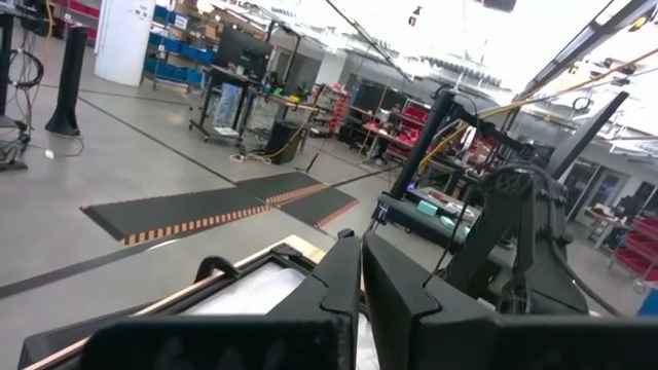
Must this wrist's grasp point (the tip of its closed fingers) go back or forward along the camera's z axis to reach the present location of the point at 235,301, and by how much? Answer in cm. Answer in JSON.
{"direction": "forward", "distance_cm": 49.9}

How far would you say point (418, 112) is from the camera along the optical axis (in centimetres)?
550.1

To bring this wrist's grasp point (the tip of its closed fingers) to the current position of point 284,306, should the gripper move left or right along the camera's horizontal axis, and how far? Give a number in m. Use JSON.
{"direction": "left", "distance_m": 0.019}

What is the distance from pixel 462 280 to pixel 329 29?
5459mm

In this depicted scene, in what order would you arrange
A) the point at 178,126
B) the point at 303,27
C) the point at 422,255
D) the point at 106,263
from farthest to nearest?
the point at 303,27 > the point at 178,126 > the point at 422,255 > the point at 106,263

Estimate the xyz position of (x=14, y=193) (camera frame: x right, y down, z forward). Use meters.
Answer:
(-1.900, 0.036, 1.973)

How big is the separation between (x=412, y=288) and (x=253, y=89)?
14.877 feet

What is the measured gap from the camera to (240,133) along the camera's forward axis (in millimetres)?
4464

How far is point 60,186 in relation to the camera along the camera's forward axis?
220.8 cm

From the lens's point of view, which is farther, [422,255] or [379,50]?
[379,50]

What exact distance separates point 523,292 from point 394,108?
5460mm

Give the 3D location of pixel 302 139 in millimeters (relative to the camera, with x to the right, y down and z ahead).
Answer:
(-438, -728, 5003)

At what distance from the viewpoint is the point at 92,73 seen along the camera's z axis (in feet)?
16.145

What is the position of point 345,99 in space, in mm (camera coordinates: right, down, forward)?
(237, -1501, 5638)

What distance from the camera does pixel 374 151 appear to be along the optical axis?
238.71 inches

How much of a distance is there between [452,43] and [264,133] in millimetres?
3017

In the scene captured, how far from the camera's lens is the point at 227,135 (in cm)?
426.0

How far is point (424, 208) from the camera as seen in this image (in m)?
1.113

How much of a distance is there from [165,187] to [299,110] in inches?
112.09

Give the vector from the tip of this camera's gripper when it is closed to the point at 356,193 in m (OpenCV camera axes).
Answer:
(0.313, 0.060, 4.333)

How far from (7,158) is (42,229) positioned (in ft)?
2.657

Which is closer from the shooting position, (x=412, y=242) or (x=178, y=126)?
(x=412, y=242)

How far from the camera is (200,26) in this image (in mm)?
5333

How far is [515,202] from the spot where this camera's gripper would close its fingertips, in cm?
45.8

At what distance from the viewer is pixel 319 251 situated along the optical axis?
35.71 inches

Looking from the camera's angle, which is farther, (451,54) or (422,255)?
(451,54)

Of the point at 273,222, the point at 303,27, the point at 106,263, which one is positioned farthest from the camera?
the point at 303,27
